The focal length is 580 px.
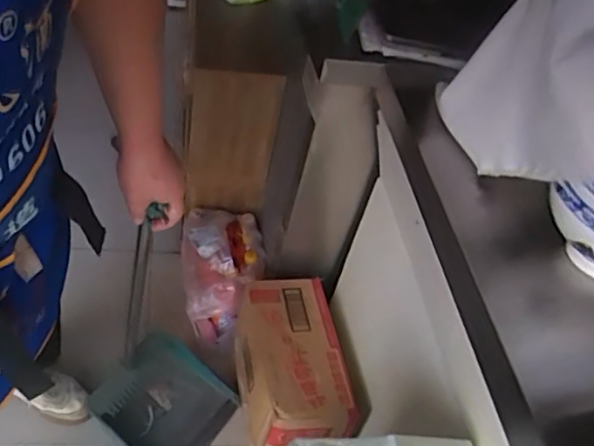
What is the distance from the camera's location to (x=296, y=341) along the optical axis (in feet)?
3.683

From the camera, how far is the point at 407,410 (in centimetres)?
91.5

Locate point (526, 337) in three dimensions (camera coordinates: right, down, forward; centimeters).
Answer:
(25.8, 13.3, 69.8)

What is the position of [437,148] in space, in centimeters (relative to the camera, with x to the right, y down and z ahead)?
(18.7, -9.8, 84.3)

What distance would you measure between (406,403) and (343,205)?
444 mm

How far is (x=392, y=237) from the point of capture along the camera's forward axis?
100.9 centimetres

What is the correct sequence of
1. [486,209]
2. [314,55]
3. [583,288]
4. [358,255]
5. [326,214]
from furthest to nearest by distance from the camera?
1. [326,214]
2. [358,255]
3. [314,55]
4. [486,209]
5. [583,288]

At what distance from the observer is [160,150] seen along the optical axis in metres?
0.631

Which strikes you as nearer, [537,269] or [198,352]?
[537,269]

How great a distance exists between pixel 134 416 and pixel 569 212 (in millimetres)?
936

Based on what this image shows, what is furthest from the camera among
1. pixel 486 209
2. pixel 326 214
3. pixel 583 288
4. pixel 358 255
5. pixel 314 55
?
pixel 326 214

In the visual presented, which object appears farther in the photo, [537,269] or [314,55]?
[314,55]

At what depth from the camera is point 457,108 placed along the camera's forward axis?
0.829 m

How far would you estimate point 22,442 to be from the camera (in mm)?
1114

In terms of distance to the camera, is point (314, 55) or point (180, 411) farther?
point (180, 411)

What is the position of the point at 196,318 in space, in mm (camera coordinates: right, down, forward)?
(-231, 218, 1295)

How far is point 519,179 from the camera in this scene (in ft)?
2.396

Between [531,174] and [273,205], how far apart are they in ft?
2.521

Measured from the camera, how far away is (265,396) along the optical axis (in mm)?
1035

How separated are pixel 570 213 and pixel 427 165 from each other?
8.36 inches

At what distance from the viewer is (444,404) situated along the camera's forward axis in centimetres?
79.7

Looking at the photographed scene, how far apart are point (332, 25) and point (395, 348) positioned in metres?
0.554

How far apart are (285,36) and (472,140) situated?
0.731m
